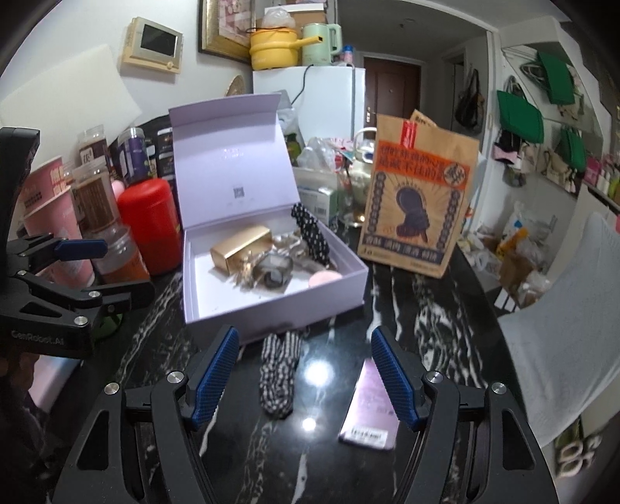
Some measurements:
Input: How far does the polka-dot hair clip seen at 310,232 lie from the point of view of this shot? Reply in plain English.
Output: Somewhere near 33.6 cm.
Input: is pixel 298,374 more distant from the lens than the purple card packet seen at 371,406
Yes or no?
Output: yes
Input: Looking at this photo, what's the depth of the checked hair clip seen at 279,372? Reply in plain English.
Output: 20.9 cm, roughly.
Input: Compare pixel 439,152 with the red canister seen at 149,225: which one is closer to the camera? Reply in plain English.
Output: That would be pixel 439,152.
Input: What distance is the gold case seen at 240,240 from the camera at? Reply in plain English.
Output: 37.3 cm, roughly.
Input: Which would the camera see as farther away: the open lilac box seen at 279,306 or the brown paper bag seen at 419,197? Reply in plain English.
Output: The brown paper bag sits farther back.
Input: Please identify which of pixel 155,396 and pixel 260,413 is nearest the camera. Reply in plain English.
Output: That would be pixel 155,396.
